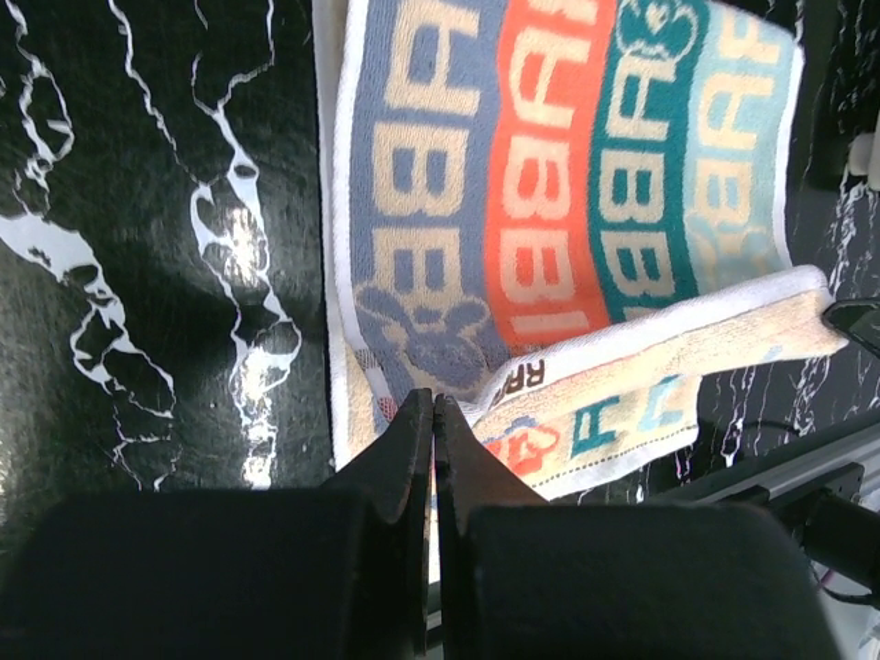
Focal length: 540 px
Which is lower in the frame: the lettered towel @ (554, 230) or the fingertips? the fingertips
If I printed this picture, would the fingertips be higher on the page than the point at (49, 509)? yes
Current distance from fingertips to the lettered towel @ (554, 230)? roughly 5.5 in
